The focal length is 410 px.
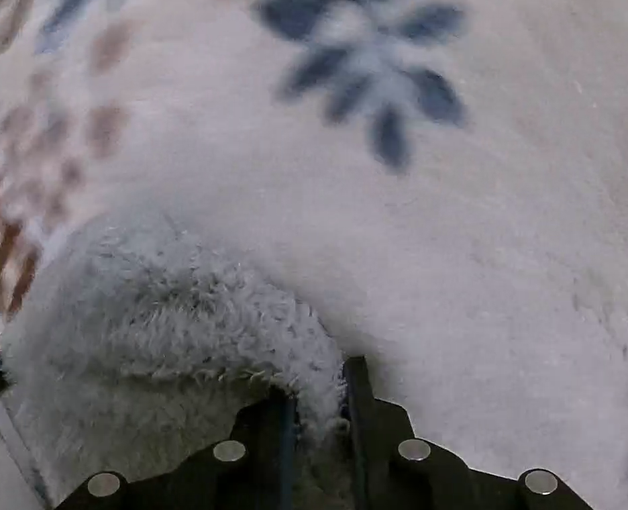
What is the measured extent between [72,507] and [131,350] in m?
0.063

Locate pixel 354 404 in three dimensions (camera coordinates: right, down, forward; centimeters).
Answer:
(0.9, 3.5, 9.1)

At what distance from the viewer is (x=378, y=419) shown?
0.086 meters

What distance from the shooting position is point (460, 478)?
0.063 metres

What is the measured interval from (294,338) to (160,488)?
0.162ft

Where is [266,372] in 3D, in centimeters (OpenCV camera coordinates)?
(-1.2, 2.9, 9.9)

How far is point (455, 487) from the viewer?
0.061 meters

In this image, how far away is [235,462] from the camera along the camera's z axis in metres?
0.071

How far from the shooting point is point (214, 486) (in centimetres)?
6.4

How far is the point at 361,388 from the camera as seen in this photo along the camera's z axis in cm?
9.5

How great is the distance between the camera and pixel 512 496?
61 millimetres

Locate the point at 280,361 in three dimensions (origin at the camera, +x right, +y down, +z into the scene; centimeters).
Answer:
(-0.8, 2.6, 9.9)

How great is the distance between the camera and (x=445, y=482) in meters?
0.063

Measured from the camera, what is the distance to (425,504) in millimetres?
62
